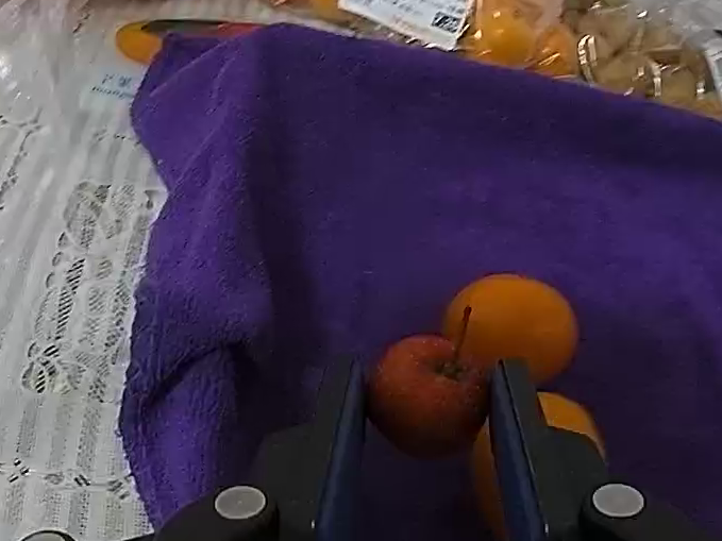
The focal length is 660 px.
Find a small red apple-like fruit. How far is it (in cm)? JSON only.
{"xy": [429, 393], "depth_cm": 11.3}
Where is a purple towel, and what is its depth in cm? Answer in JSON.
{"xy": [541, 198], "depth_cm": 24.4}
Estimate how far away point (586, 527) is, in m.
0.076
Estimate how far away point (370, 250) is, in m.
0.198
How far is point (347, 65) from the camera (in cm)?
21.9
